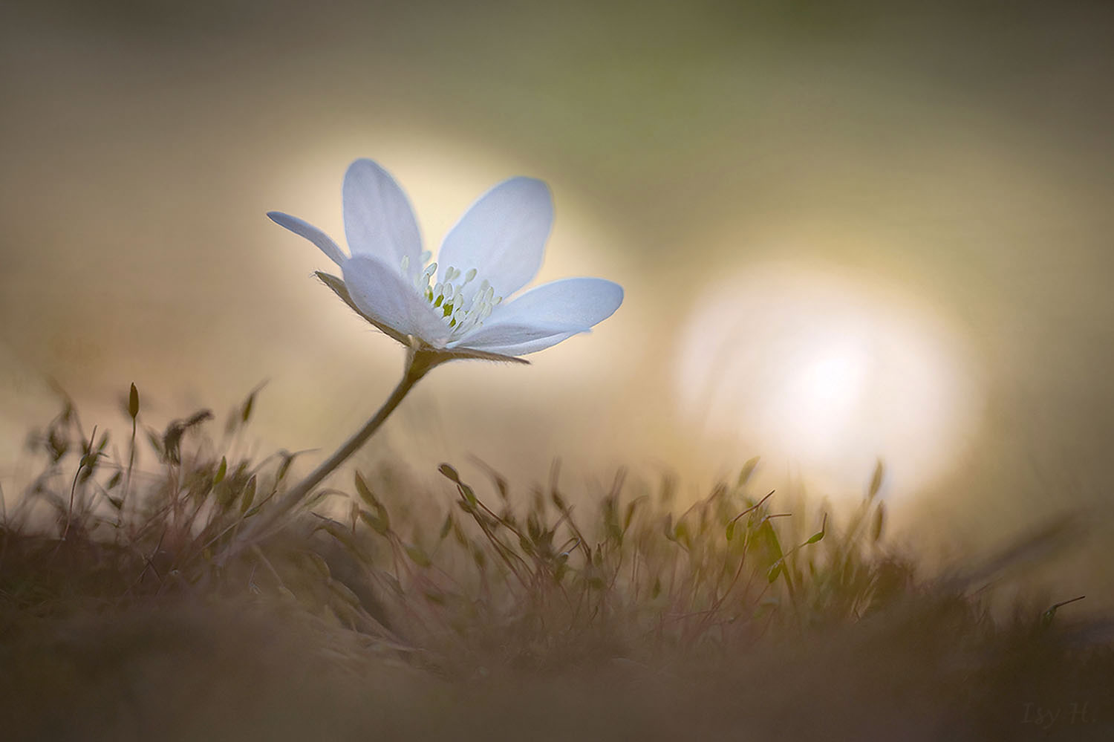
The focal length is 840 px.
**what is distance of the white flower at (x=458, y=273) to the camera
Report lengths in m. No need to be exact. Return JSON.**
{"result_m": 0.06}

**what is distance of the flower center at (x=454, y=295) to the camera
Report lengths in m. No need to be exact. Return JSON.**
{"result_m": 0.06}

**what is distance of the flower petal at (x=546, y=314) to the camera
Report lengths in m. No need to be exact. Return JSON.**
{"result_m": 0.06}

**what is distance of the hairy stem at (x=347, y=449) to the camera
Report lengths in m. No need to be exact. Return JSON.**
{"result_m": 0.05}

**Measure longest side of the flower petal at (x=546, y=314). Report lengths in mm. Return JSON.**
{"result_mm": 13}

